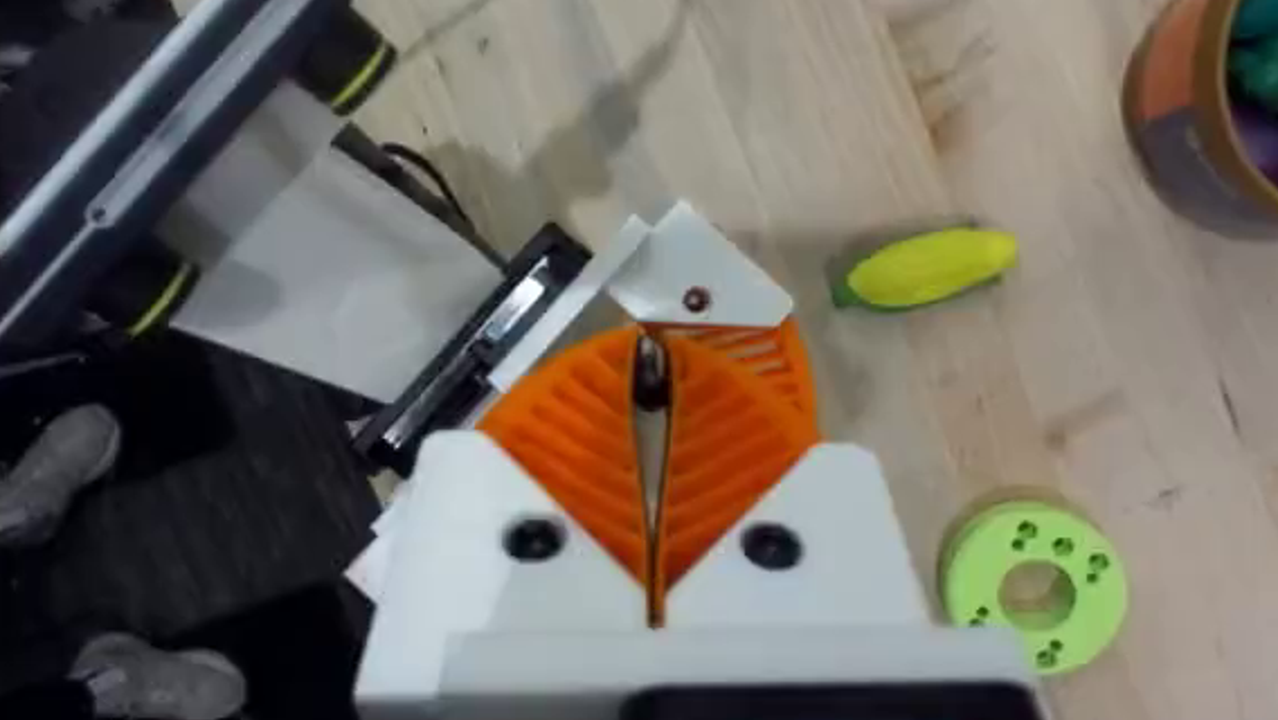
**Question:** Grasp planning: width of the yellow vegetable at pixel (928,266) in centimetres? Answer in JSON.
**Answer:** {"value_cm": 3.5}

**Question:** Quick question, how long is the yellow vegetable at pixel (928,266) in centimetres? Answer in JSON.
**Answer:** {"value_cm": 9.1}

**Question:** The orange bucket at pixel (1249,82) is how far from the lime-green holed disc at pixel (1033,586) in centimetres? Answer in JSON.
**Answer:** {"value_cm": 26.4}

